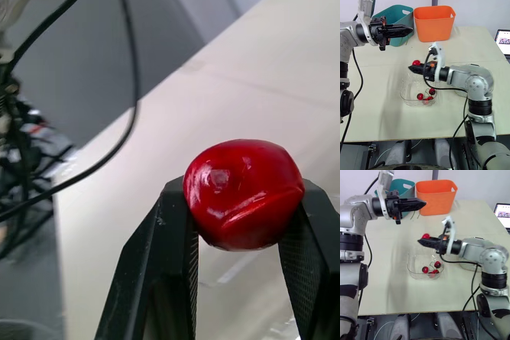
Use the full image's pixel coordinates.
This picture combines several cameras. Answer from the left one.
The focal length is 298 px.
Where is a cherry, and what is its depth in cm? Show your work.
Location: (242, 193)
Edges: (193, 217), (298, 170)
Apparent size = √((298 − 193)² + (217 − 170)²) = 115 px
Real size ≈ 2.8 cm
Depth = focal length × real size / apparent size = 298 × 2.8 / 115 = 7.3 cm
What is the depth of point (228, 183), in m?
0.07
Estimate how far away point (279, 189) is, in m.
0.07
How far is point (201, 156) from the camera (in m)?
0.07
